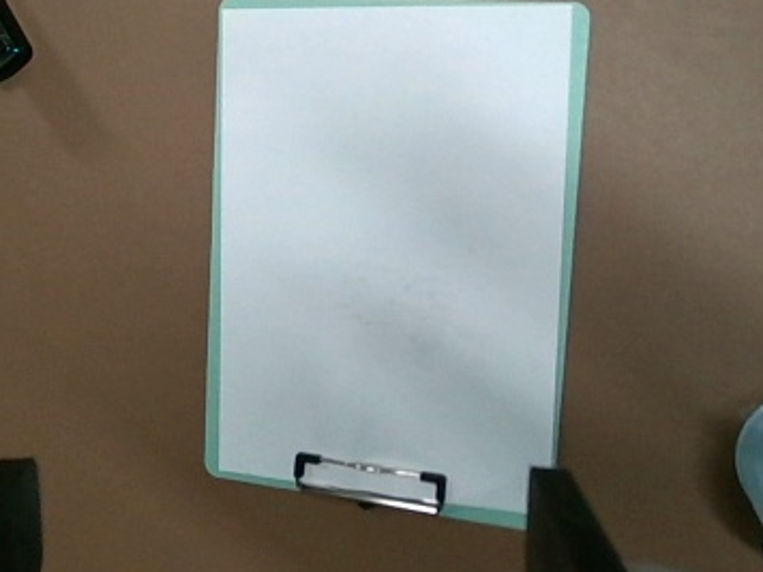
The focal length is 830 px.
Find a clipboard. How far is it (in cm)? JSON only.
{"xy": [395, 178], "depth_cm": 49.7}
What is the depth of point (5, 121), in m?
0.57
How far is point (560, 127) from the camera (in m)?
0.47
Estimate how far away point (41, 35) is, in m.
0.56
